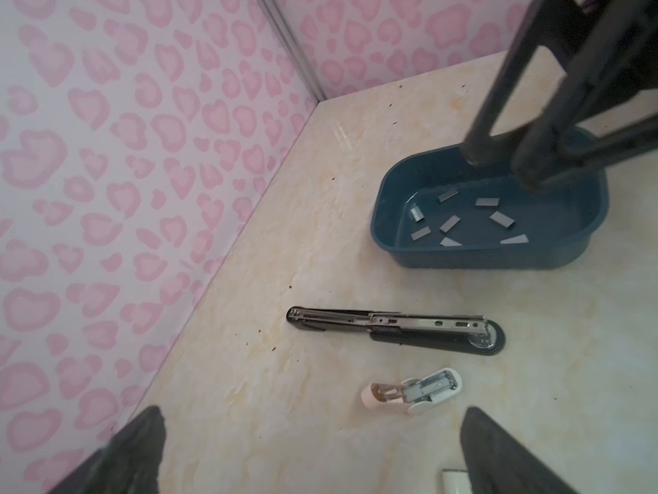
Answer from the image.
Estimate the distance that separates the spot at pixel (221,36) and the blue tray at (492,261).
The distance is about 0.716 m.
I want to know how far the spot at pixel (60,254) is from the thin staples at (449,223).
Best guess: 0.642 m.
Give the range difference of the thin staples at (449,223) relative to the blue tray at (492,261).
Roughly 0.081 m farther from the camera.
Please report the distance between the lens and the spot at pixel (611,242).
Somewhere near 0.340 m.
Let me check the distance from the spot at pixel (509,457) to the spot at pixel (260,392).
0.439 m or so.
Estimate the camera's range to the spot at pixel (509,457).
It's about 0.074 m away.
